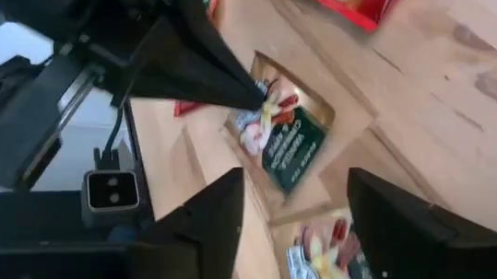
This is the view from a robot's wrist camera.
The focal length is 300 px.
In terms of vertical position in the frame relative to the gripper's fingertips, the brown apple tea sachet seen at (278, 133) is further up.
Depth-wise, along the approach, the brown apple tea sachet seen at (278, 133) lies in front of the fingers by 2 inches.
